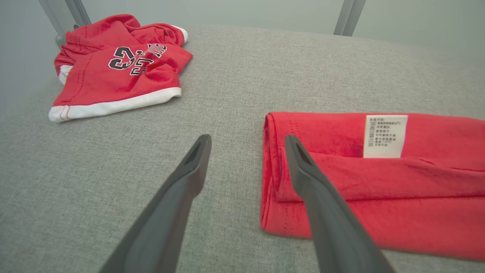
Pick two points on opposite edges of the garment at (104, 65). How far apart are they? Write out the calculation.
Actual span ≈ 15.0 cm
Edge pixels: (58, 76), (183, 49)
Span in the image = √((183 − 58)² + (76 − 49)²) = 128 px
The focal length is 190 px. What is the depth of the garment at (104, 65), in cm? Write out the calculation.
Distance from the camera = focal length × actual span / span in the image = 190 × 15.0 / 128 = 22.3 cm
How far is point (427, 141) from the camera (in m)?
0.14
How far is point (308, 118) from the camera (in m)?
0.15
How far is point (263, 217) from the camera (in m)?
0.12
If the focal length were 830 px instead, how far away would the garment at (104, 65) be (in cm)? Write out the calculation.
Distance from the camera = focal length × actual span / span in the image = 830 × 15.0 / 128 = 97.3 cm
